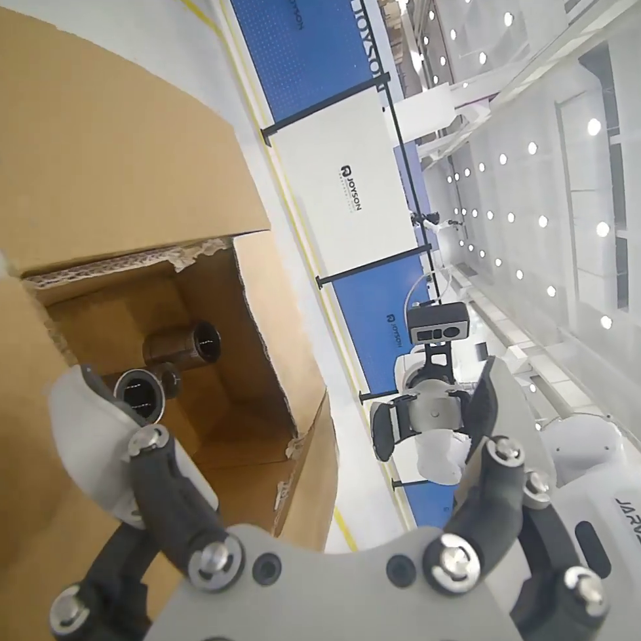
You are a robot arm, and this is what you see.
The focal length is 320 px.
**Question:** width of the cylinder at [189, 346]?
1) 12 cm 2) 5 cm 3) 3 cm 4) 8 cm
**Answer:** 2

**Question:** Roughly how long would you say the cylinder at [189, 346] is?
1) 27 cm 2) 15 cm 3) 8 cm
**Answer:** 3

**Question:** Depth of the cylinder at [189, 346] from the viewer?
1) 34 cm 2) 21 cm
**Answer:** 1

